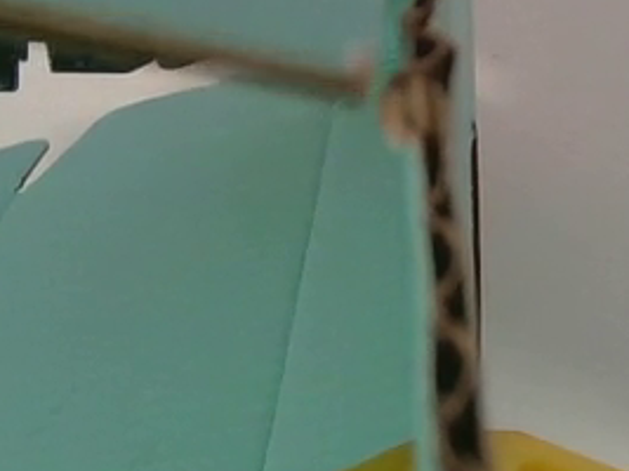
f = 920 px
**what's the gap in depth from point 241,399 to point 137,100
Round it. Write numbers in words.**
three inches

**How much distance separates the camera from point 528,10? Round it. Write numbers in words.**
twelve inches

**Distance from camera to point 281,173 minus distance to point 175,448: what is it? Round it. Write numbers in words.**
two inches

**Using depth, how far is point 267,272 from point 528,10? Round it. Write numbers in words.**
five inches

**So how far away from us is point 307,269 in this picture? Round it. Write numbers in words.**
eleven inches

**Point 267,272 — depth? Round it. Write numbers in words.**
eleven inches

